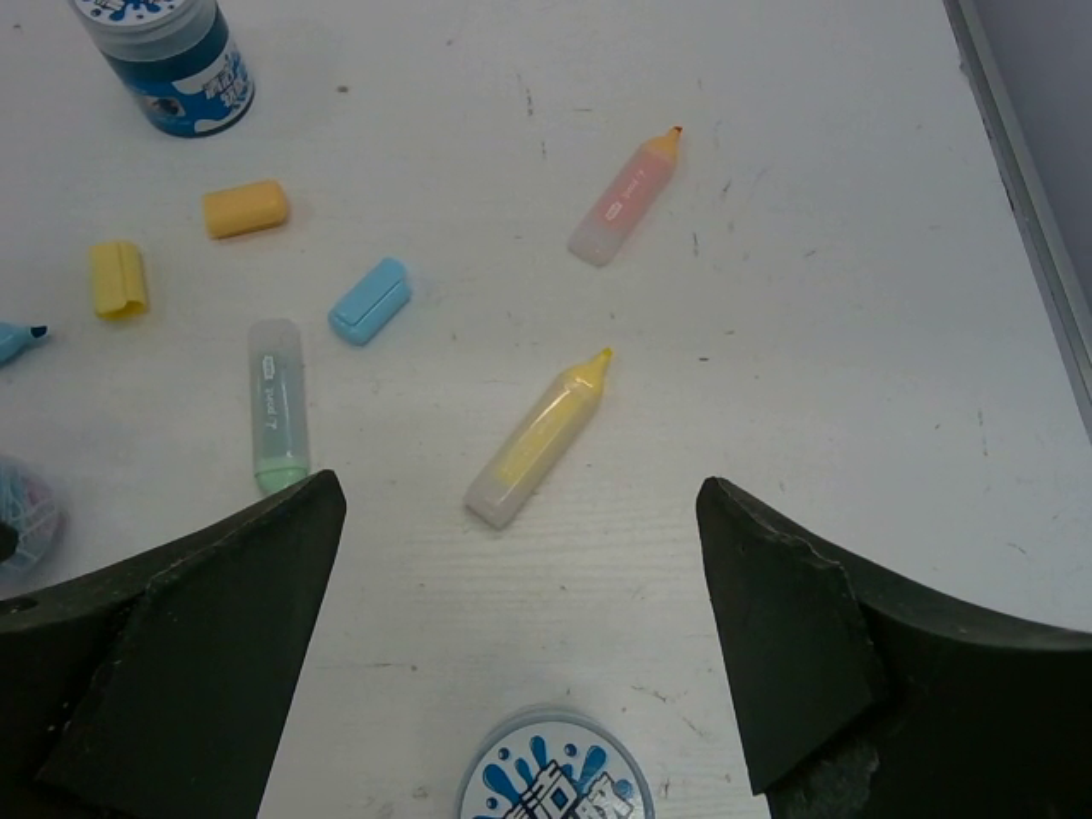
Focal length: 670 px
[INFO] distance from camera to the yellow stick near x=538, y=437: 31.2 cm
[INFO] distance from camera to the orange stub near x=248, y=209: 34.6 cm
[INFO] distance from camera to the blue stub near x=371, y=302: 33.0 cm
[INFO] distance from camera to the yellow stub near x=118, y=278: 33.0 cm
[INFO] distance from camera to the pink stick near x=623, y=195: 36.2 cm
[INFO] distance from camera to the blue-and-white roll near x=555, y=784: 21.0 cm
